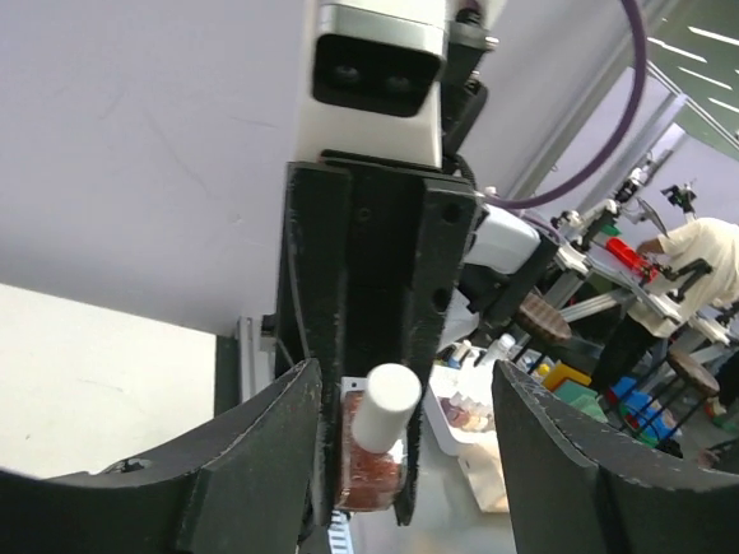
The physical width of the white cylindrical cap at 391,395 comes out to 1.5 cm.
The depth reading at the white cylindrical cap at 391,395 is 14.6 cm.
